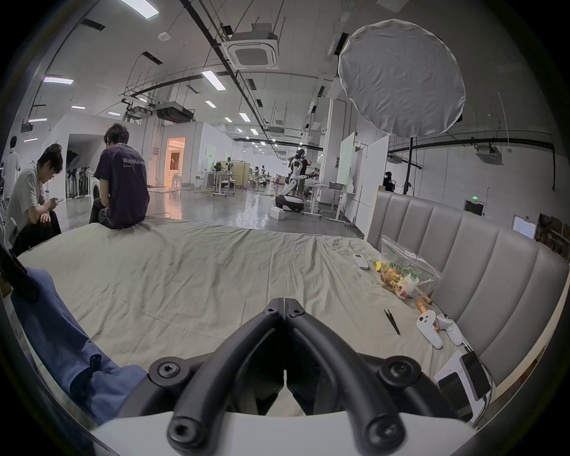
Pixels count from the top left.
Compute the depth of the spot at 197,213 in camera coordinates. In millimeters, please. 3182 mm.
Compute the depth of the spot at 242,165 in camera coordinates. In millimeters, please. 6559 mm.
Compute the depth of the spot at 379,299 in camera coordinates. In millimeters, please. 478 mm.
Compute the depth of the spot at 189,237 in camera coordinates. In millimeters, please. 755 mm.
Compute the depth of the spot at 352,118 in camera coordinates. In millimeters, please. 5022 mm.
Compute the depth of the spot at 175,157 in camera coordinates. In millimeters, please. 5969 mm.
